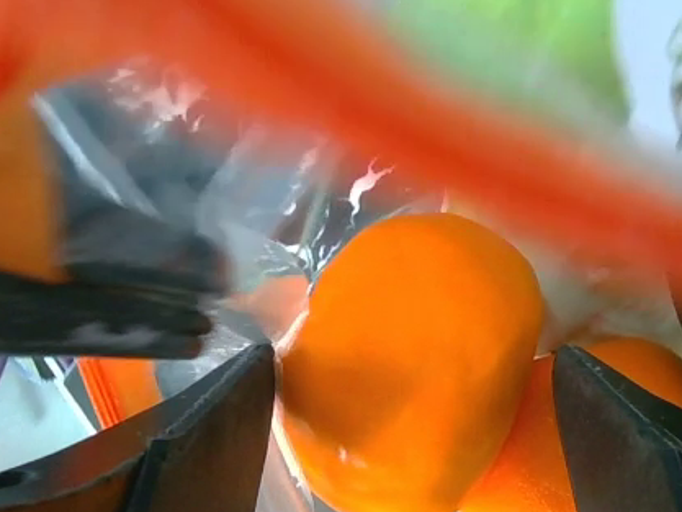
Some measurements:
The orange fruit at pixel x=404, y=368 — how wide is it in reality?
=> 56 mm
